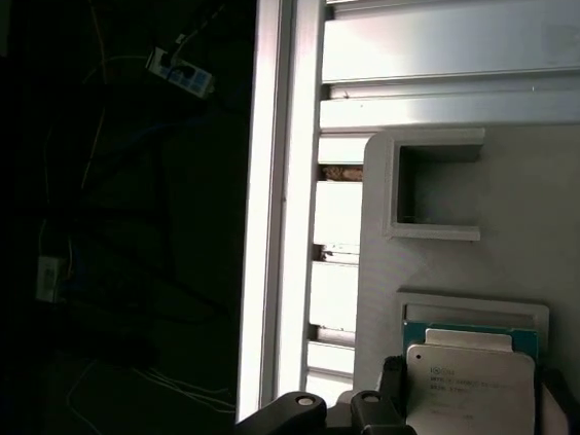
Please determine how far apart point (358,361) and point (290,342) are. (in cm) About 3.5 centimeters.
Please report the distance between the lens and point (220,268). (in cm) 110.4 centimeters.
Need the farther of point (206,194) and point (84,193) from the camera. Point (84,193) is deeper.
what depth is point (560,313) at
(in cm) 14.8 centimeters, roughly.
